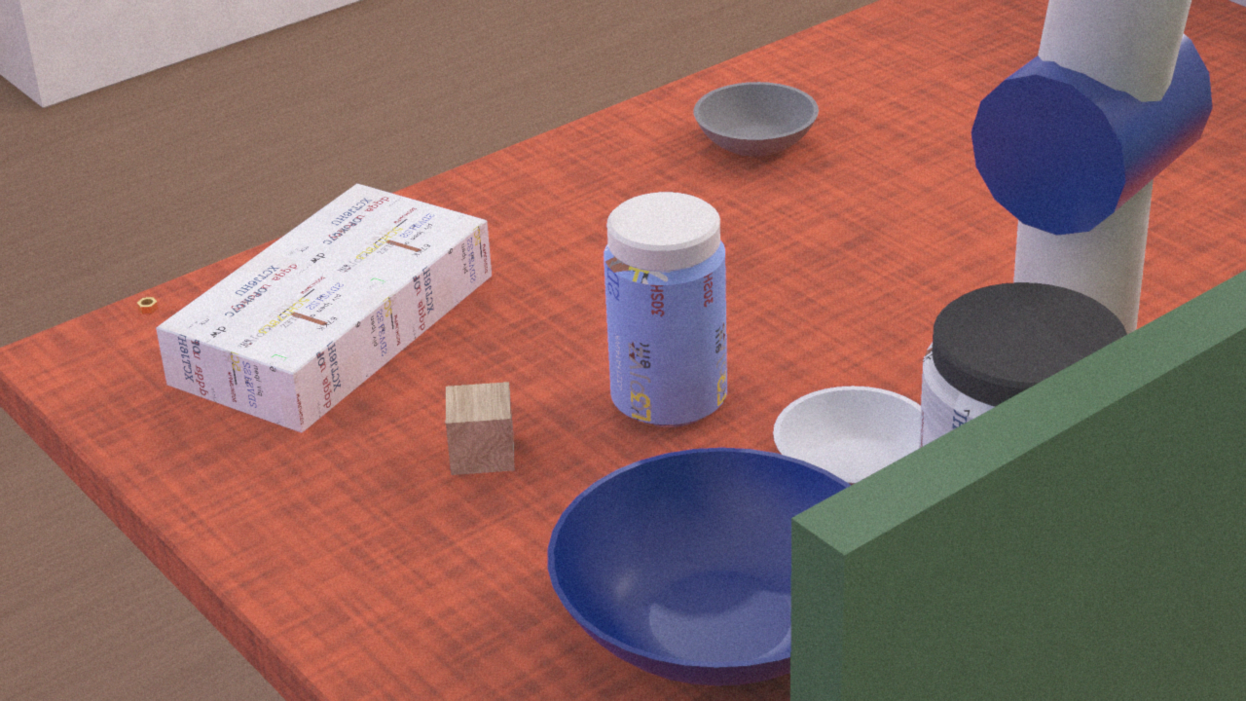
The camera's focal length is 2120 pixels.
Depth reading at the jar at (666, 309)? about 1040 mm
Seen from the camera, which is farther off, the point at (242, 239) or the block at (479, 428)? the point at (242, 239)
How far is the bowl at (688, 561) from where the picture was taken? about 990 mm
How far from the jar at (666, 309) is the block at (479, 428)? about 109 mm
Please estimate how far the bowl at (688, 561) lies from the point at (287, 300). about 282 mm
